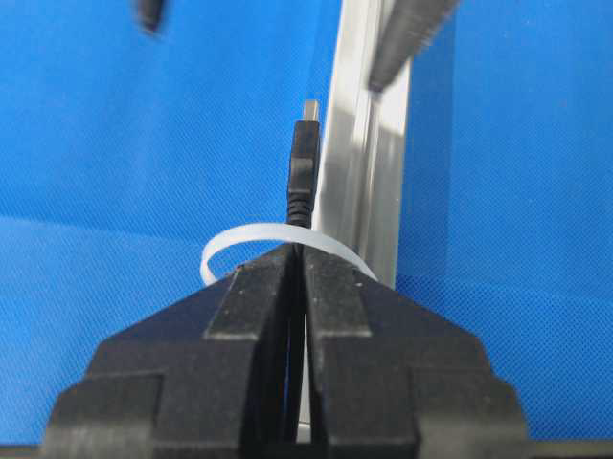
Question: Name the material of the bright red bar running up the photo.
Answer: The bar is silver, not red; it looks metallic.

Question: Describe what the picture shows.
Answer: Dark gripper fingers reach in from the bottom towards a slim black rod with a metallic tip, beside a silver bar and a curved white strip, against a blue surface.

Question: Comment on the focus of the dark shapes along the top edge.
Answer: They are blurry and out of focus.

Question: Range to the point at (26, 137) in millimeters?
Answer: around 255 millimetres

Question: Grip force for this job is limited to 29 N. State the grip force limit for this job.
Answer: 29 N

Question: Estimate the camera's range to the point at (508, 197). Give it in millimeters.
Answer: around 250 millimetres

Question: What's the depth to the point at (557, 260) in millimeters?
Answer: around 239 millimetres

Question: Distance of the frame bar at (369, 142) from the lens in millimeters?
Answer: around 229 millimetres

